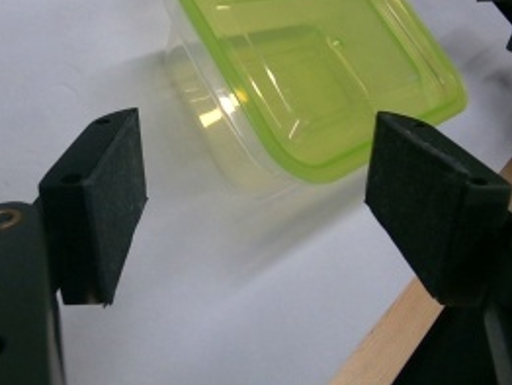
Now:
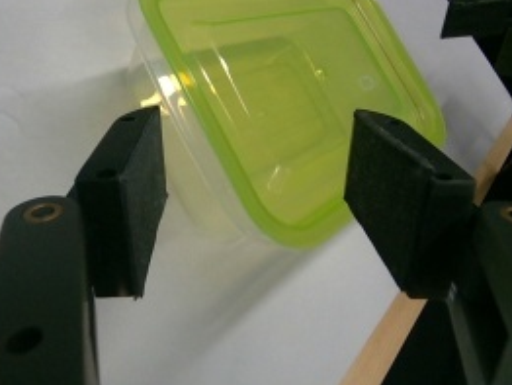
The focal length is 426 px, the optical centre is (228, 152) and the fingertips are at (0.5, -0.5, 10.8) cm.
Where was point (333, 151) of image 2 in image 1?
[361, 124]
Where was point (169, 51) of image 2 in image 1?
[204, 35]
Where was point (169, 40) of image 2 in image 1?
[203, 24]
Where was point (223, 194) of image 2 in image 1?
[258, 154]
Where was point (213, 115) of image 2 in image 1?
[246, 90]
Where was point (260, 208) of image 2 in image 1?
[295, 163]
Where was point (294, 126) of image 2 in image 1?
[321, 100]
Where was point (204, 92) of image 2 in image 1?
[237, 71]
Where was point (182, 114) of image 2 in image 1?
[218, 89]
